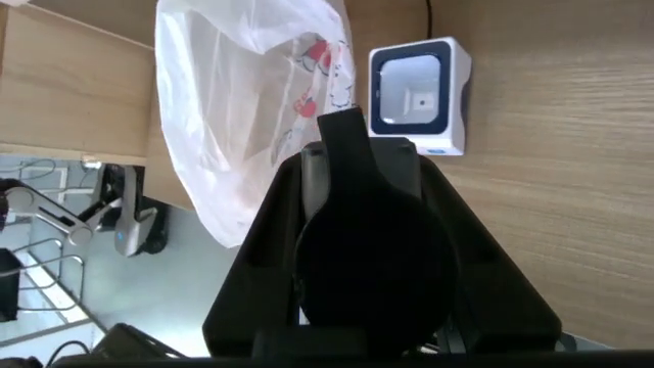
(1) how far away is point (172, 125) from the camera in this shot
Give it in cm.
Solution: About 39.0 centimetres.
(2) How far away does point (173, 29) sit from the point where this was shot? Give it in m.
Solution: The camera is 0.344 metres from point (173, 29).
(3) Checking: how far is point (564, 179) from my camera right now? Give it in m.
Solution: Point (564, 179) sits about 0.306 metres away.
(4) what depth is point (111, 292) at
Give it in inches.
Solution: Approximately 92.9 inches.
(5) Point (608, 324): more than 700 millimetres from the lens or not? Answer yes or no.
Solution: no
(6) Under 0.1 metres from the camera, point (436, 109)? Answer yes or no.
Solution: no
